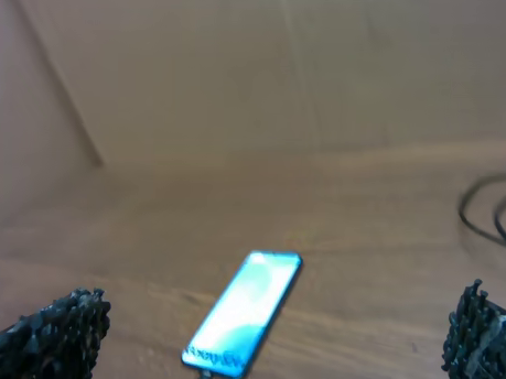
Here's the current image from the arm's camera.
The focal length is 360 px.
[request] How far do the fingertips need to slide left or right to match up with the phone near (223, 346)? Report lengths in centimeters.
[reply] 5.9 centimeters to the left to line up with the phone near (223, 346).
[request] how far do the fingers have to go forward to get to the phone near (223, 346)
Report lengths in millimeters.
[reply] Still 176 millimeters.
